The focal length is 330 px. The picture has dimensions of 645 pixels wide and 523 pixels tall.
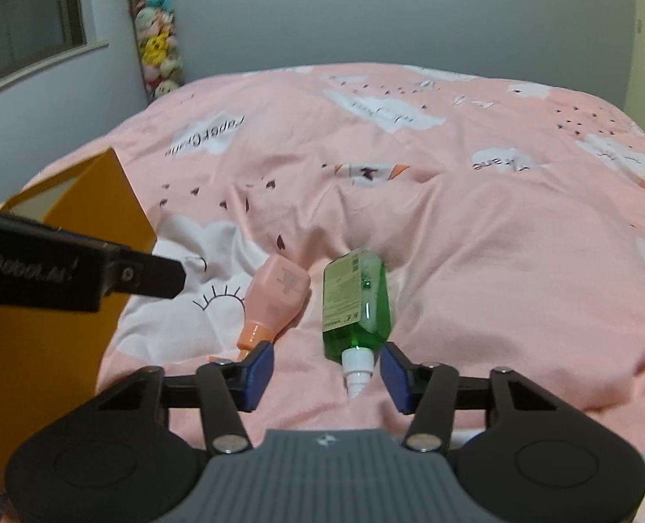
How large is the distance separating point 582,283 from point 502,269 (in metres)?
0.05

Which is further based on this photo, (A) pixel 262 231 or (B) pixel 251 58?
(B) pixel 251 58

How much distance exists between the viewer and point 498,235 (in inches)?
7.72

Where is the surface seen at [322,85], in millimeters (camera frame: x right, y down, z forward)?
(-1, -357, 603)

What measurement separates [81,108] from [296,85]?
4.709 feet

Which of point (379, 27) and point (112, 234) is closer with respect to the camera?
point (112, 234)

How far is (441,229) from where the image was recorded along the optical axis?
230 millimetres

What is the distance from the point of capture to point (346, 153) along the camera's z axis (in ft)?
1.44

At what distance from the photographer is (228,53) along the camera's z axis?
1664 mm

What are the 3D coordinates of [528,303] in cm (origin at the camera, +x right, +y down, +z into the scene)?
(11.7, 2.3, 16.1)

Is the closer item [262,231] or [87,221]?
[87,221]

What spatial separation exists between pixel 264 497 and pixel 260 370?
0.257 ft

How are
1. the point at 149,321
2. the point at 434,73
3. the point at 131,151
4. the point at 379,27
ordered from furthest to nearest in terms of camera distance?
the point at 379,27
the point at 434,73
the point at 131,151
the point at 149,321

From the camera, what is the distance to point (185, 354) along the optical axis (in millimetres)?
229

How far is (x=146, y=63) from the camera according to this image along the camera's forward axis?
1540 mm

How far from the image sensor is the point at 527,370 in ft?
0.45

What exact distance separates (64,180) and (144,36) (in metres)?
1.89

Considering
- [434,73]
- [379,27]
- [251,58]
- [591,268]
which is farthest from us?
[251,58]

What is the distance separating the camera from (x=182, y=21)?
4.913 feet

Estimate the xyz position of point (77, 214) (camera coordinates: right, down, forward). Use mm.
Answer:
(-184, -37, 197)

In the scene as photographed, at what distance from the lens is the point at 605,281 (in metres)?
0.15

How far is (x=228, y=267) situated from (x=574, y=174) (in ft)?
1.70

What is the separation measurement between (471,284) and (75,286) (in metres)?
0.19
